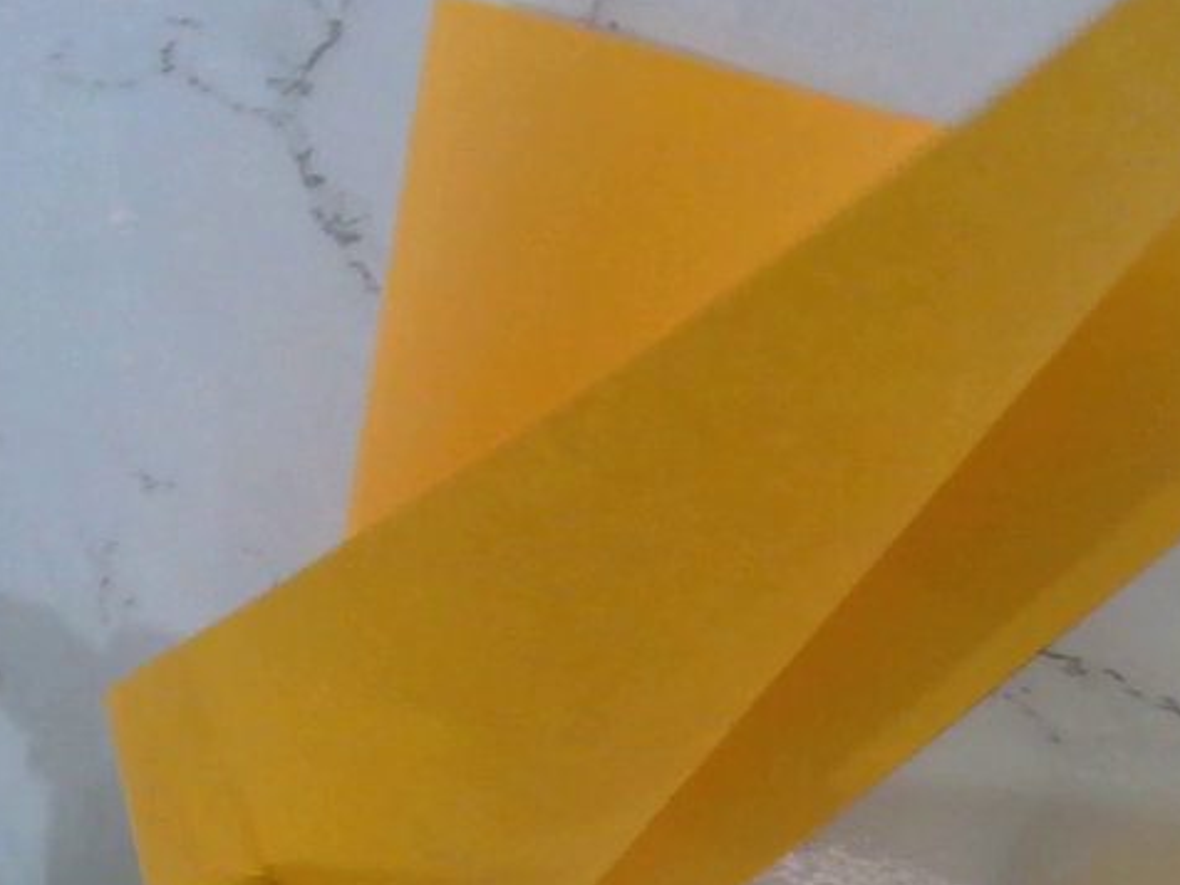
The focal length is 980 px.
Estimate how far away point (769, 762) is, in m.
0.09
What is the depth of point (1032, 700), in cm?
8.2
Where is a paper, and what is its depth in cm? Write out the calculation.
Position in the image: (432, 735)
Opposite edges: (500, 179), (931, 733)
Apparent size = sqrt((931 - 500)^2 + (733 - 179)^2) = 702 px
Actual size: about 6.3 cm
Distance = focal length * actual size / apparent size = 980 * 6.3 / 702 = 8.8 cm
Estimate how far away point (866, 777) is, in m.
0.09
